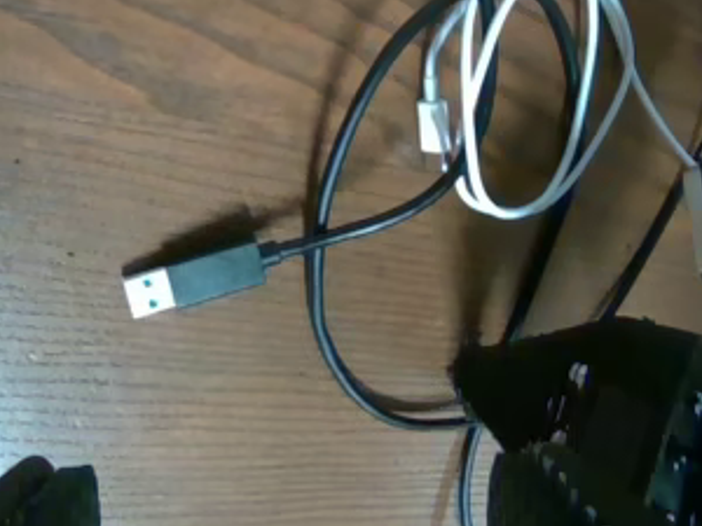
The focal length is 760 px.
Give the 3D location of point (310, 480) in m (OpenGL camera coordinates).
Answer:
(-0.015, -0.078, -0.277)

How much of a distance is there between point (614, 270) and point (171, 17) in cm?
22.7

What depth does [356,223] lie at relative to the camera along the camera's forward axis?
0.243 meters

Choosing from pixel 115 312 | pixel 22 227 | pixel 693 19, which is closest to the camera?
pixel 22 227

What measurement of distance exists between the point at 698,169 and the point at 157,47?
0.166 m

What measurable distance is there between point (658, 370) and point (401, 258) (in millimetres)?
94

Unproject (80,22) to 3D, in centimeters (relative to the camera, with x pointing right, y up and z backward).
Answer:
(-6.7, 6.0, -18.1)

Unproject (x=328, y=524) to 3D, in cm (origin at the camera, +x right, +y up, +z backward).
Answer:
(-0.9, -9.8, -29.0)

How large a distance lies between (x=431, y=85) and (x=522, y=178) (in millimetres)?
64

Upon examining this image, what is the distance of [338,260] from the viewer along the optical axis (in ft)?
0.827

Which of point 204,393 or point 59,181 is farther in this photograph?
point 204,393

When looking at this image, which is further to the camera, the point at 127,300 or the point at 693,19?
the point at 693,19

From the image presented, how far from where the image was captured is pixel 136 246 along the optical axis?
0.210 m

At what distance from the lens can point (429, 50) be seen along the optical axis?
0.802 feet

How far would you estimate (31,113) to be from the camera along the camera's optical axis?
0.596 feet

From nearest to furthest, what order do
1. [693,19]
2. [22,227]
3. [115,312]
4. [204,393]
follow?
[22,227] → [115,312] → [204,393] → [693,19]

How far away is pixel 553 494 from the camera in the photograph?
0.085 meters

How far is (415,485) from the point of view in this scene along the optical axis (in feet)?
1.020

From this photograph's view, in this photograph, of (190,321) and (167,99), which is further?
(190,321)

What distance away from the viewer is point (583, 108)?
0.289 meters

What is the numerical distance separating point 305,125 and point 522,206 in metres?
0.104

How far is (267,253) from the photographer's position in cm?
22.8

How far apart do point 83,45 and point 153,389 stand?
103 mm
